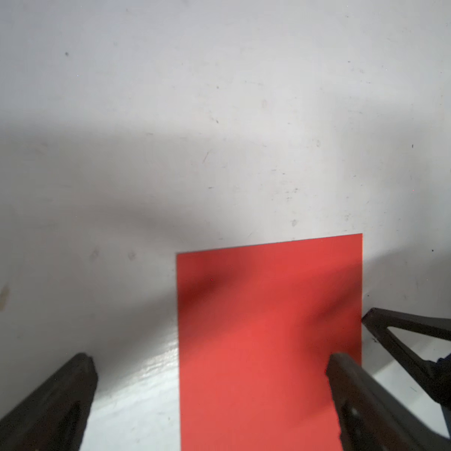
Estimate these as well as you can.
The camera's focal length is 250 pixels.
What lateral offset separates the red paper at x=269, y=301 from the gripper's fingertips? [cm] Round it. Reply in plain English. Looks like 3 centimetres to the right.
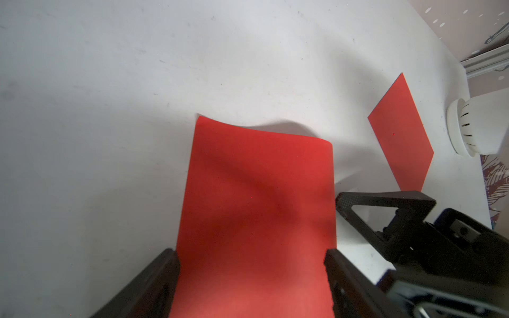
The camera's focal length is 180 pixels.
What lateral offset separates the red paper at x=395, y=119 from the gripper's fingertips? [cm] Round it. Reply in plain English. Looks like 19 centimetres to the right.
